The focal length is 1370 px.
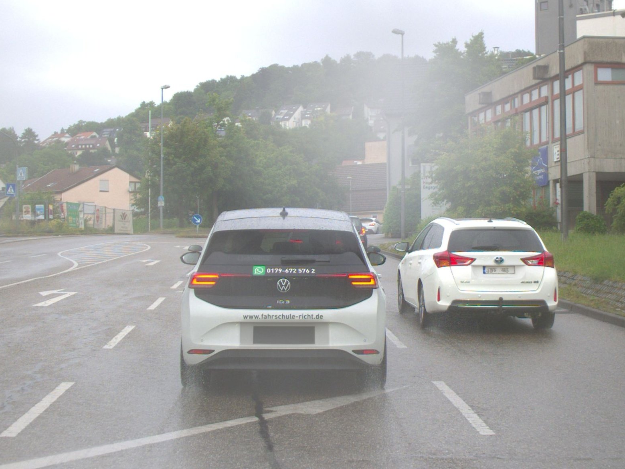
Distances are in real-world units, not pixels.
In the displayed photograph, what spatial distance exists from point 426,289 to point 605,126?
108 ft

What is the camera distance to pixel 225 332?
10.8m

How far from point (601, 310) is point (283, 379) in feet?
34.8

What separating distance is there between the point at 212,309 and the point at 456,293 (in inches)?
253

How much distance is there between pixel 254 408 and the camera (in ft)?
35.4

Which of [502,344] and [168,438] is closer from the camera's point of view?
[168,438]

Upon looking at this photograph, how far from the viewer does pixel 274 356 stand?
10.8 metres

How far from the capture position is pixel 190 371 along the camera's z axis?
35.7 ft

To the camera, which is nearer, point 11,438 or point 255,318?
point 11,438

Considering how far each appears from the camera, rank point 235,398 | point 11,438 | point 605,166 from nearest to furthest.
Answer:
point 11,438 → point 235,398 → point 605,166

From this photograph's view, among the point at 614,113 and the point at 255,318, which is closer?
the point at 255,318

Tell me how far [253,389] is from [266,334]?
71 cm

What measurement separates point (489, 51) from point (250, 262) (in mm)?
59737

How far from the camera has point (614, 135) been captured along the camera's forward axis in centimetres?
5013

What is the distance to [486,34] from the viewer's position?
70.2 m

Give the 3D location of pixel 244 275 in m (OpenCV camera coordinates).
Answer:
(-0.54, 0.32, 10.90)

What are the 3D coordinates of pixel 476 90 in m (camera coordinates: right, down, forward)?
(8.35, -7.27, 69.78)

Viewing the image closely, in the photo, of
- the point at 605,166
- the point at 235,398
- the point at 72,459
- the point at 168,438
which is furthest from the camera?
the point at 605,166

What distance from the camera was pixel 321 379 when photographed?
35.9 ft

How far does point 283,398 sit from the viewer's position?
11.0m

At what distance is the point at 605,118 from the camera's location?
50.1 m

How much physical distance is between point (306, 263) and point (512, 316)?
641cm

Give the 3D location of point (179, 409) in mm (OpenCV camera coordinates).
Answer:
(-1036, 1357, 10725)
